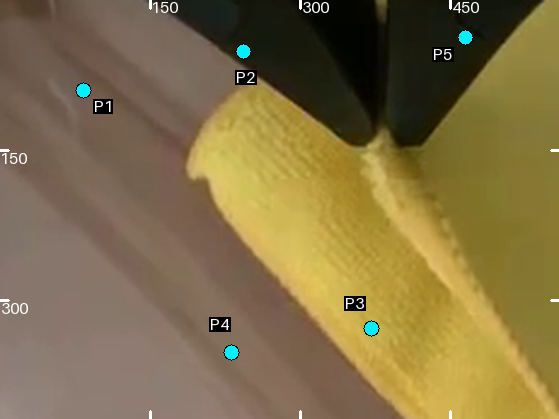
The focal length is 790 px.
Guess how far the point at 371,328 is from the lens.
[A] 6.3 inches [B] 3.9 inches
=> [A] 6.3 inches
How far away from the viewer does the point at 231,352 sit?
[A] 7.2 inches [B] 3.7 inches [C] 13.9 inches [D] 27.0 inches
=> [A] 7.2 inches
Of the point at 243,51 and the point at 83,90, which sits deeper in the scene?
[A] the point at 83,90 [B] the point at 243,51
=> [A] the point at 83,90
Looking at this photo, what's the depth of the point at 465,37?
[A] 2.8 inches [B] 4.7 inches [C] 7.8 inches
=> [A] 2.8 inches
